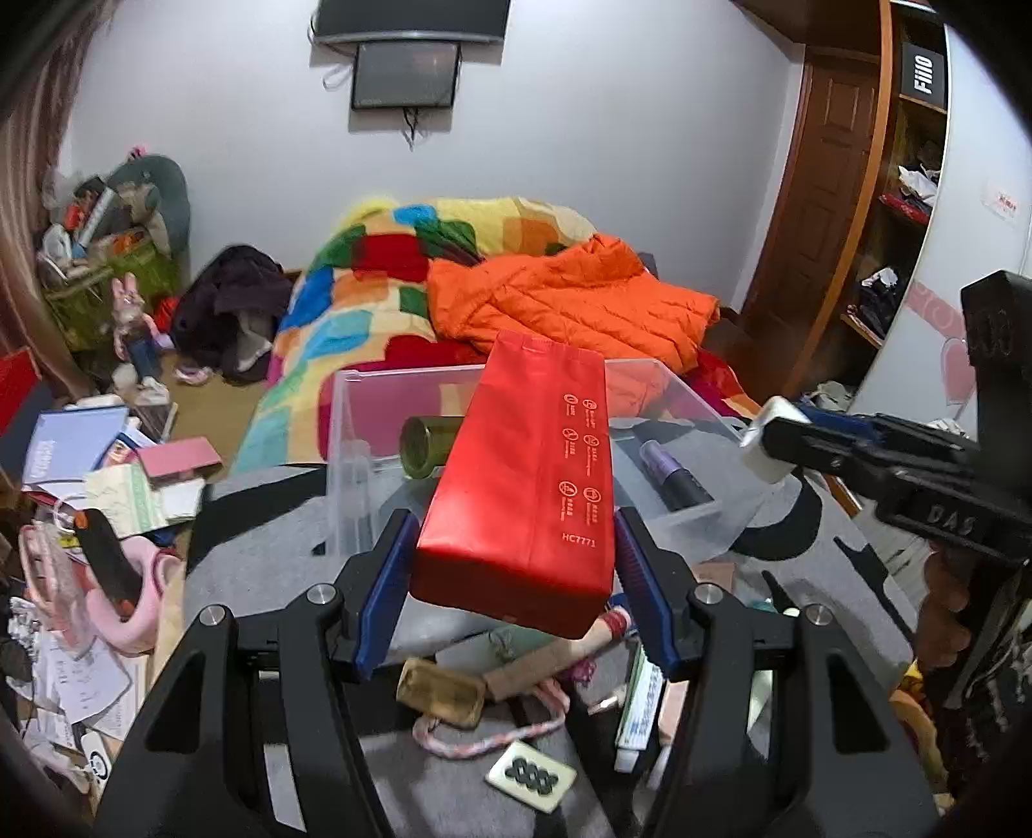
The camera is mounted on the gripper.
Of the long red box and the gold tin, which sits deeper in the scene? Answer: the gold tin
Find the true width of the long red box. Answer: 0.052 m
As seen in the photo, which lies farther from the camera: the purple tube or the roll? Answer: the purple tube
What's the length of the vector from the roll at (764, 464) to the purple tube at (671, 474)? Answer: 0.127 m
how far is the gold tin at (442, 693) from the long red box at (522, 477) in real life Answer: 0.117 m
